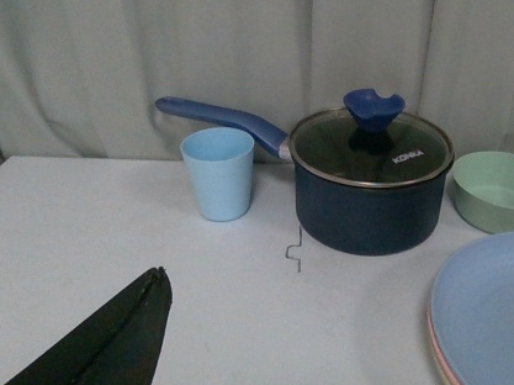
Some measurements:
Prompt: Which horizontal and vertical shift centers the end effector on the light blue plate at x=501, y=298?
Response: right 157 mm; down 249 mm

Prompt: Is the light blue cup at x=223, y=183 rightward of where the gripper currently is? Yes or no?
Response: no

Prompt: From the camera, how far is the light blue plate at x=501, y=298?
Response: 437 mm

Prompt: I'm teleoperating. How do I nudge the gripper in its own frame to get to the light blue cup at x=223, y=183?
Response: left 103 mm; down 198 mm; forward 357 mm

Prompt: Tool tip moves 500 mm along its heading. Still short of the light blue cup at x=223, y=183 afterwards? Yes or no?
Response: no

